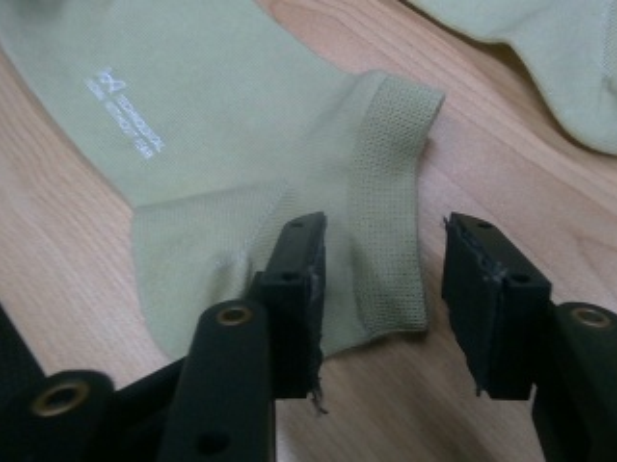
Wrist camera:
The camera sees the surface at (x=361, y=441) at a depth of 99 mm.
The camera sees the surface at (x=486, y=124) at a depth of 123 mm.
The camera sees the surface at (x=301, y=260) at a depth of 78 mm.
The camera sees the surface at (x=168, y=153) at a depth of 131 mm.
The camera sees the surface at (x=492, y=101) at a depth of 125 mm.
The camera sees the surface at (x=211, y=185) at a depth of 124 mm.
